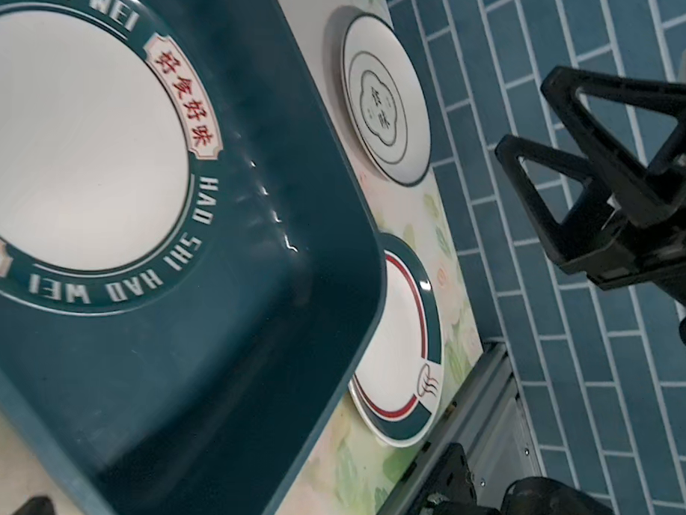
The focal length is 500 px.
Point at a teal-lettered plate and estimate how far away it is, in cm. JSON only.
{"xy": [394, 387], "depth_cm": 48.0}
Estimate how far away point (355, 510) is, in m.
0.412
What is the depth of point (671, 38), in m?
0.532
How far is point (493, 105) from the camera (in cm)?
65.7
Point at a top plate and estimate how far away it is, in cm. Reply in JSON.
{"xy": [379, 75], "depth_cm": 57.2}
